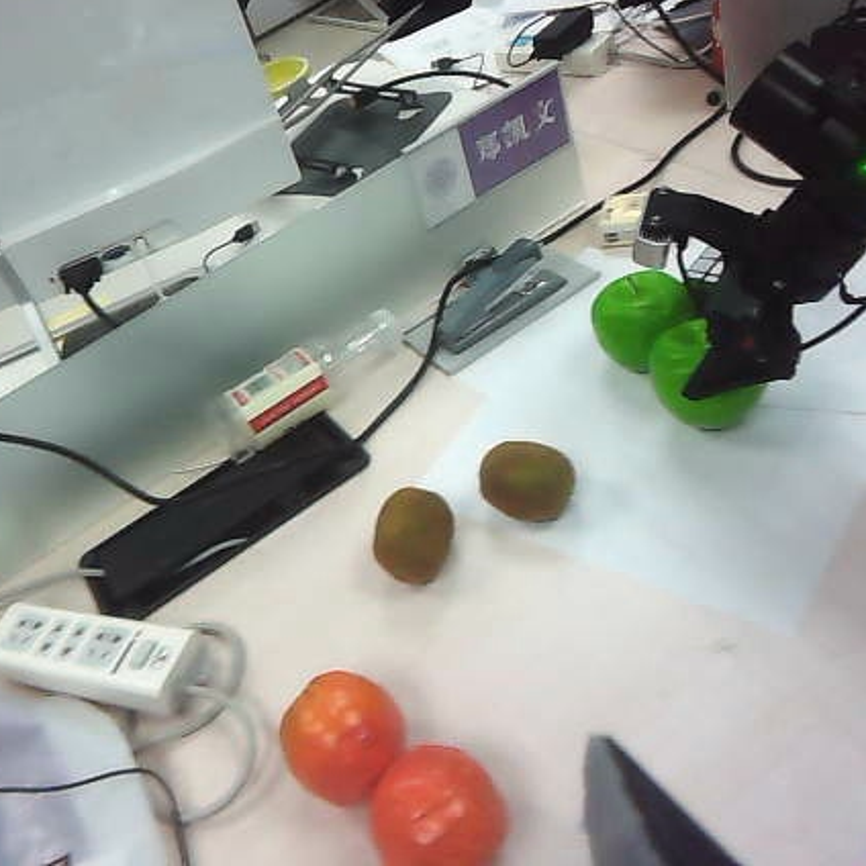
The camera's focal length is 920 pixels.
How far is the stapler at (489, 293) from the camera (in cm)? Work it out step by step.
Actual size ≈ 5.3 cm
Endpoints: (476, 274), (508, 319)
Size in pixels = √((508 - 476)² + (319 - 274)²) = 55 px
Distance = focal length × actual size / size in pixels = 920 × 5.3 / 55 = 88.7 cm
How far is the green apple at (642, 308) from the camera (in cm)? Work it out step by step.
Actual size ≈ 7.9 cm
Endpoints: (604, 352), (671, 277)
Size in pixels = √((671 - 604)² + (352 - 277)²) = 101 px
Distance = focal length × actual size / size in pixels = 920 × 7.9 / 101 = 72.0 cm
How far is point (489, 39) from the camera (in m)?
1.38
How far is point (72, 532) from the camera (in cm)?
88.2
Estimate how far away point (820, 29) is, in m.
1.04
